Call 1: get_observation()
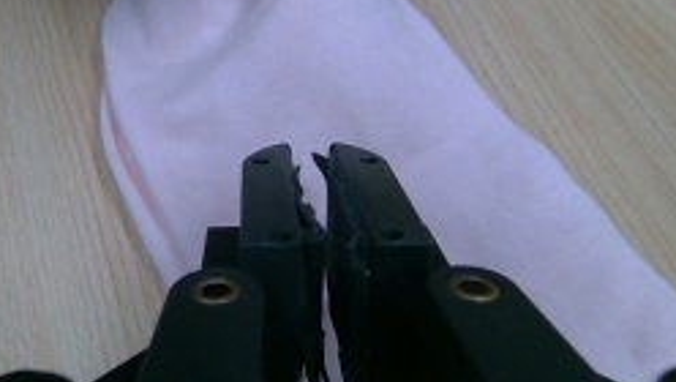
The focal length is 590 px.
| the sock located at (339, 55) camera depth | 140 millimeters |
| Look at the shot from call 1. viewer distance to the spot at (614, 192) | 145 millimeters |
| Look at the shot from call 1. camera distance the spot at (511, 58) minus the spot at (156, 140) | 28 millimeters |
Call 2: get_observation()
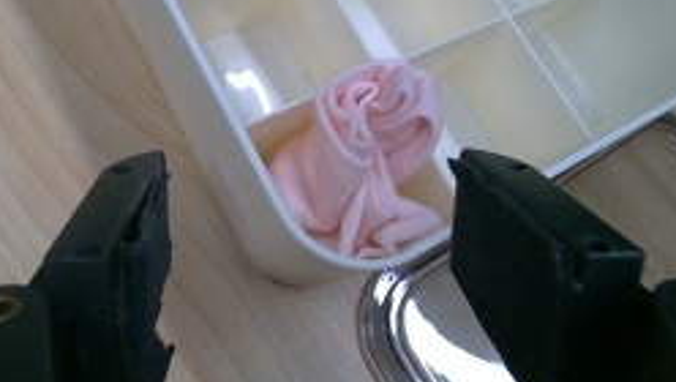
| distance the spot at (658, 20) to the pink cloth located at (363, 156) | 156 millimeters |
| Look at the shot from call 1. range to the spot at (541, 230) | 137 millimeters |
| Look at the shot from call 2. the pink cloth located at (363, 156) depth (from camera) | 185 millimeters |
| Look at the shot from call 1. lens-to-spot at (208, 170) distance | 127 millimeters |
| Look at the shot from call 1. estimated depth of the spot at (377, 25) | 149 millimeters |
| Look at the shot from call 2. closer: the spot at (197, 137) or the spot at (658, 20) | The spot at (197, 137) |
